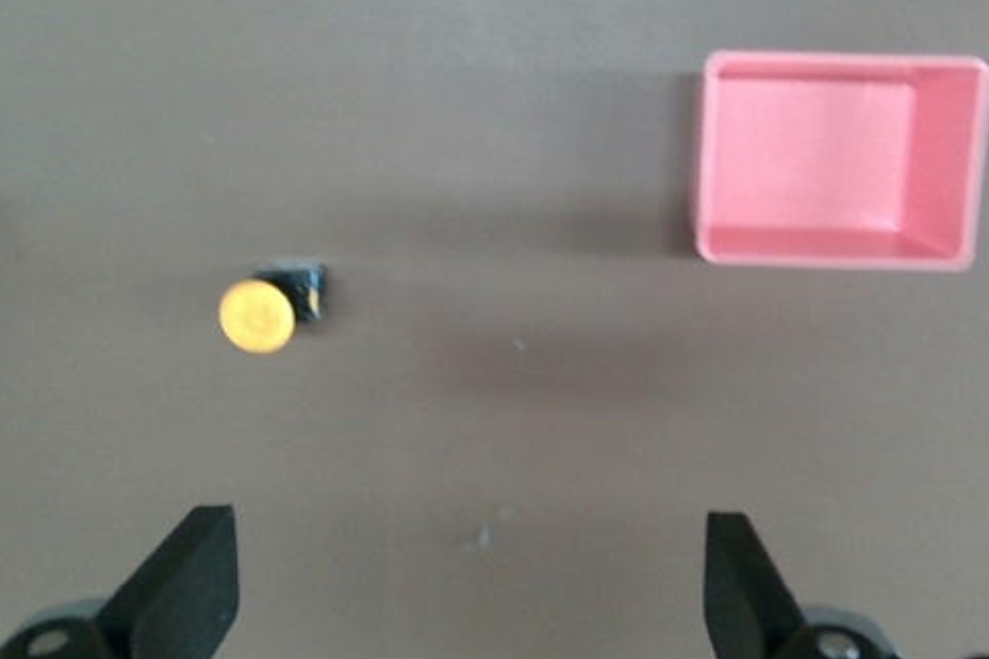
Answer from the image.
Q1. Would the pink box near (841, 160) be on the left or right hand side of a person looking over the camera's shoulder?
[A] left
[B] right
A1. B

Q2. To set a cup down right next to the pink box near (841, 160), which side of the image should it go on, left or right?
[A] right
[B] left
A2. A

